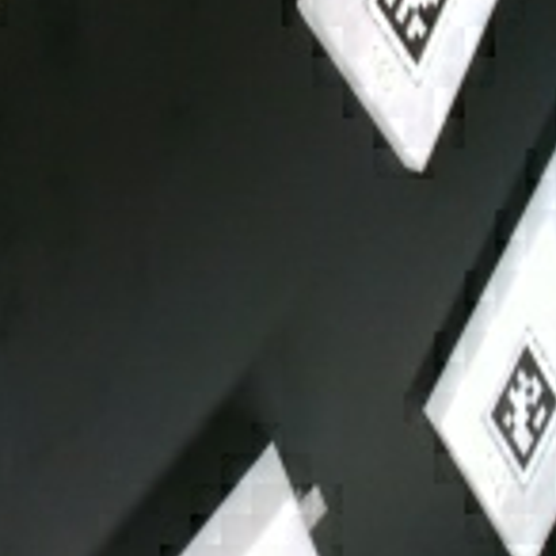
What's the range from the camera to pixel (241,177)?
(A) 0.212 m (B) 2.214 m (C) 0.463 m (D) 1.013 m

A

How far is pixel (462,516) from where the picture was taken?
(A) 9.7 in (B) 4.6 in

A

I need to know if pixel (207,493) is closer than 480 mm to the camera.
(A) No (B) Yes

B

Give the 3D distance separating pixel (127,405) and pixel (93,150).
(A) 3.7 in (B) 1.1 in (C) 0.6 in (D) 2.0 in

D

